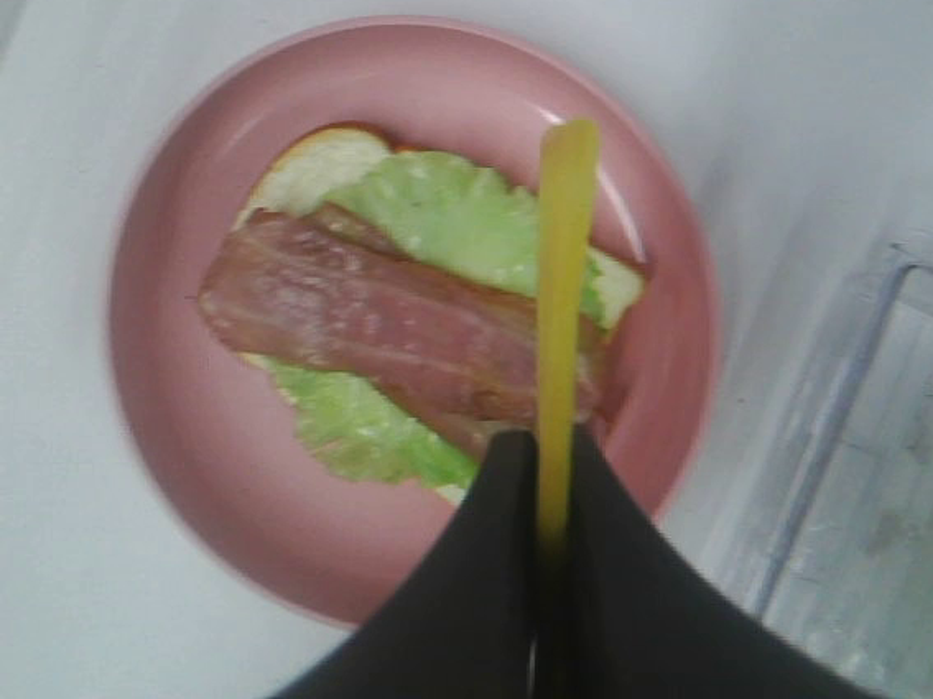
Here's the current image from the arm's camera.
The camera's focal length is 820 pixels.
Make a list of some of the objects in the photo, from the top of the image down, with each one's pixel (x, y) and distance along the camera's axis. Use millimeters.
bread slice: [329, 158]; 281 mm
green lettuce leaf: [453, 214]; 278 mm
bacon strip: [316, 291]; 265 mm
pink plate: [216, 438]; 294 mm

